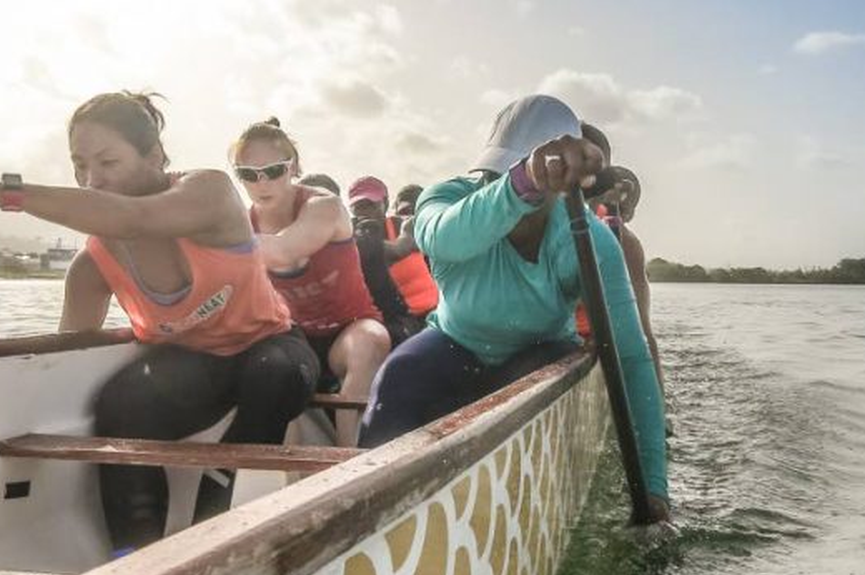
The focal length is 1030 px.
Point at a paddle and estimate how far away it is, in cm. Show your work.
Pixel: (607, 358)
Edge pixels: (571, 191), (646, 525)
Apparent size = √((646 - 571)² + (525 - 191)²) = 342 px
Physical size ≈ 72.7 cm
Distance from the camera = focal length · physical size / apparent size = 1030 · 72.7 / 342 = 219.0 cm
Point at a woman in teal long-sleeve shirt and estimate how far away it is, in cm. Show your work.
Pixel: (513, 286)
Edge pixels: (506, 383), (529, 97)
Apparent size = √((529 - 506)² + (383 - 97)²) = 287 px
Physical size ≈ 62.6 cm
Distance from the camera = focal length · physical size / apparent size = 1030 · 62.6 / 287 = 224.7 cm
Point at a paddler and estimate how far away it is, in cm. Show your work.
Pixel: (163, 301)
Edge pixels: (85, 105), (228, 502)
Apparent size = √((228 - 85)² + (502 - 105)²) = 422 px
Physical size ≈ 85.5 cm
Distance from the camera = focal length · physical size / apparent size = 1030 · 85.5 / 422 = 208.7 cm
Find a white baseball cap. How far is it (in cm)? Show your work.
Pixel: (524, 130)
Edge pixels: (471, 165), (573, 108)
Apparent size = √((573 - 471)² + (165 - 108)²) = 117 px
Physical size ≈ 25.6 cm
Distance from the camera = focal length · physical size / apparent size = 1030 · 25.6 / 117 = 225.4 cm
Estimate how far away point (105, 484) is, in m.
1.976
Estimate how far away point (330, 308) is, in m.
2.963
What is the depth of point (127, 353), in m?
2.188
